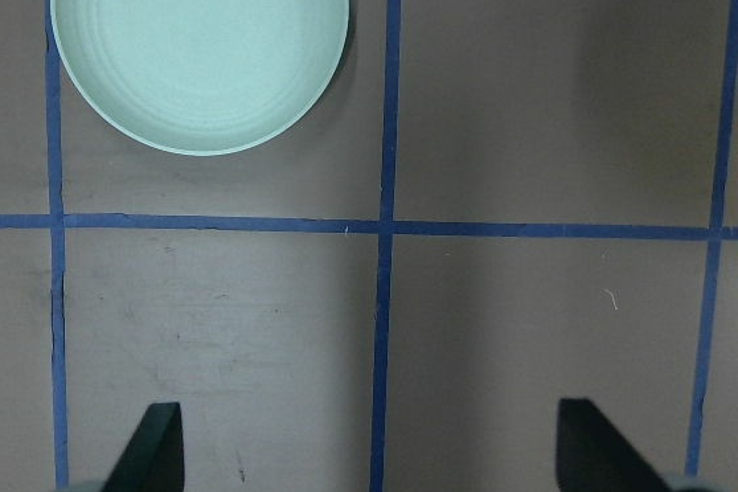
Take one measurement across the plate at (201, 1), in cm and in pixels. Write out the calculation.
Physical size ≈ 20.0 cm
Edge pixels: (52, 15), (348, 15)
Size in the image = 348 - 52 = 296 px
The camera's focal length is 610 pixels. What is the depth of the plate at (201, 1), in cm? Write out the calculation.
Depth = focal length * physical size / size in the image = 610 * 20.0 / 296 = 41.2 cm
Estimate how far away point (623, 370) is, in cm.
46.2
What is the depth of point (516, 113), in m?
0.443
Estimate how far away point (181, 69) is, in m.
0.438
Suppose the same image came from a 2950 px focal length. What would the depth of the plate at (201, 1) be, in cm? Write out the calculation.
Depth = focal length * physical size / size in the image = 2950 * 20.0 / 296 = 199.3 cm
